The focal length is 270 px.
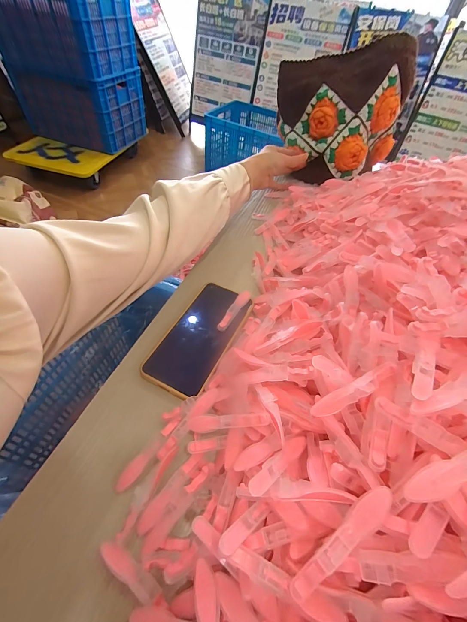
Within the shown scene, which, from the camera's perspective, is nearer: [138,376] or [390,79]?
[138,376]

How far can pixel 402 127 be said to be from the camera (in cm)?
200.7

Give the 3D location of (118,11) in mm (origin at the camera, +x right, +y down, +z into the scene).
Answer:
(-626, -1625, 1486)

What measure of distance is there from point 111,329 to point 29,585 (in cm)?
74.5

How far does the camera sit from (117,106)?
1.647 meters

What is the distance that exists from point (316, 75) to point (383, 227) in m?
0.385

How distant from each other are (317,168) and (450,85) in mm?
1749

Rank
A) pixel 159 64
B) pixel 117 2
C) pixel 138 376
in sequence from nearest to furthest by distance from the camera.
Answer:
1. pixel 138 376
2. pixel 117 2
3. pixel 159 64

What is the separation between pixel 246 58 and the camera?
80.93 inches

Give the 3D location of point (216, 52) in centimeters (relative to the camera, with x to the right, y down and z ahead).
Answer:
(-13.3, -197.9, 209.2)

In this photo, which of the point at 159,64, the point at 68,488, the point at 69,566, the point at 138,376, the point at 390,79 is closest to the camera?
the point at 69,566

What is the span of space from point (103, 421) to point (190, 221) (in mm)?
242

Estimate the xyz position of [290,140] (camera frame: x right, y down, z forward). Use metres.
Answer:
(0.120, -0.357, 0.574)

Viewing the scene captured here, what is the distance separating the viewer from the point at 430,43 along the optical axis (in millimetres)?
1772

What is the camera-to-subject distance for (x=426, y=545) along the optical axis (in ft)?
0.491

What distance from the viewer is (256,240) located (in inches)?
18.85

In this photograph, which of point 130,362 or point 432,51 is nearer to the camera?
point 130,362

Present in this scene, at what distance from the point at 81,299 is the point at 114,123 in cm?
190.2

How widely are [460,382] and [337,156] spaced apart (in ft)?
1.686

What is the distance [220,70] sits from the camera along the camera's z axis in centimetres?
212.7

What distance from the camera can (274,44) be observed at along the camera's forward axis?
1.938 metres

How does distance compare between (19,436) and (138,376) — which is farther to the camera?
(19,436)

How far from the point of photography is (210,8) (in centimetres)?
196.8
